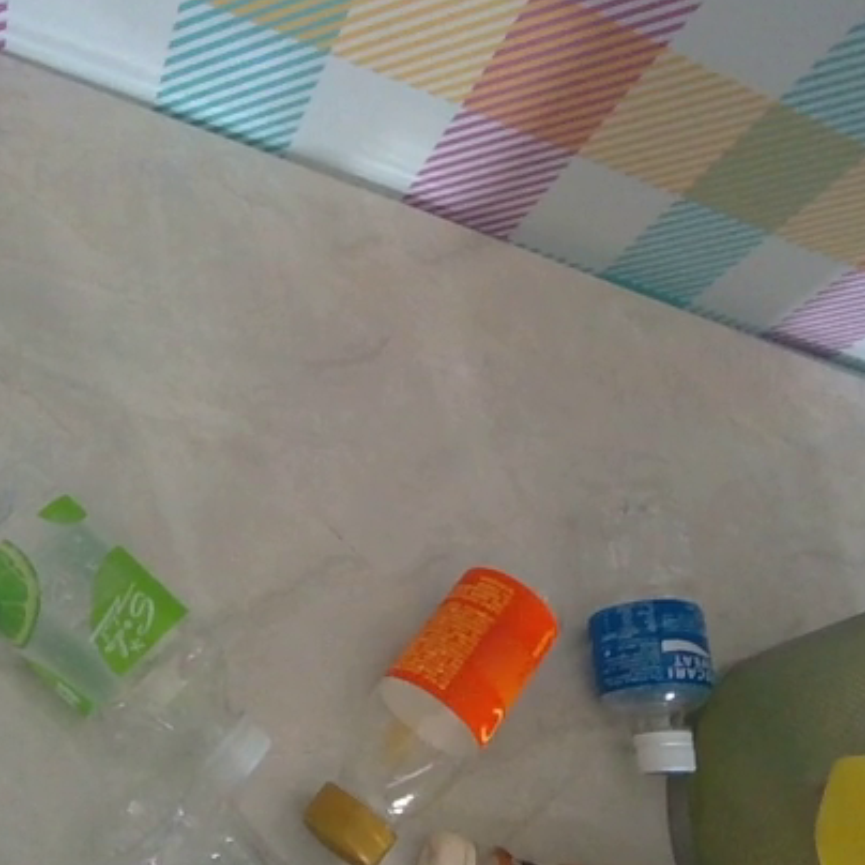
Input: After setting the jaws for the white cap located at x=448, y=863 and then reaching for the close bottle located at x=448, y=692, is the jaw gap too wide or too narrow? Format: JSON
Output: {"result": "too narrow"}
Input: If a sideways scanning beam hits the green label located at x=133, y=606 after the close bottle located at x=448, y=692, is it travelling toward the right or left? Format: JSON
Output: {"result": "left"}
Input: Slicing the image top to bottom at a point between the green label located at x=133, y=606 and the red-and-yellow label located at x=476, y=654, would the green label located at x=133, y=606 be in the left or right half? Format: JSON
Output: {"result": "left"}
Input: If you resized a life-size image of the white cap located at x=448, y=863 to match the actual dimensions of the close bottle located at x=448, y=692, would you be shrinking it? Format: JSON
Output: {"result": "no"}
